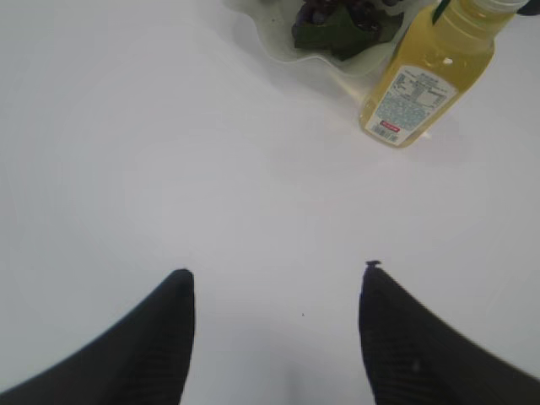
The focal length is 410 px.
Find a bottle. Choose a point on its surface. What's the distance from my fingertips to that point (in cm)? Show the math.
Where the fingertips would meet: at (278, 298), depth ≈ 12.0 cm
Bottle: at (445, 51), depth ≈ 27.3 cm
Forward = object depth − fingertip depth = 27.3 − 12.0 = 15.3 cm
Right of the fingertips ≈ 11.2 cm
Down from the fingertips ≈ -12.2 cm
Total distance = √(forward² + right² + down²) = √(15.3² + 11.2² + (-12.2)²) = 22.5 cm
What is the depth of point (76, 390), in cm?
6.4
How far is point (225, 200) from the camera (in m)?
0.384
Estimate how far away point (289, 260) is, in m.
0.374
